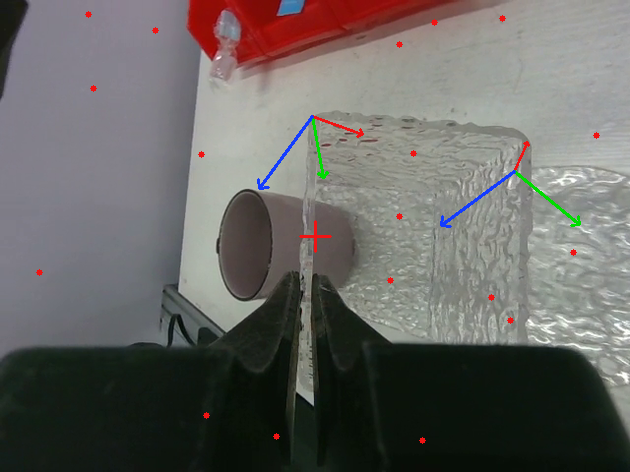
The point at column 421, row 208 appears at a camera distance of 11.0 inches.
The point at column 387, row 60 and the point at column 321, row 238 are 6.1 inches apart.
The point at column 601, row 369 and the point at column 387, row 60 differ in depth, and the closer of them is the point at column 601, row 369.
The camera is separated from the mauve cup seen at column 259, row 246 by 14.1 inches.
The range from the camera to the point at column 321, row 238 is 12.4 inches.
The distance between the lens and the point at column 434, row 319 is 10.5 inches.
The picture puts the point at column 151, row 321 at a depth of 28.8 inches.
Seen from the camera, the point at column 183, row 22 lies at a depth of 26.7 inches.
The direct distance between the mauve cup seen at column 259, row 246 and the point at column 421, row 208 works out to 6.0 inches.
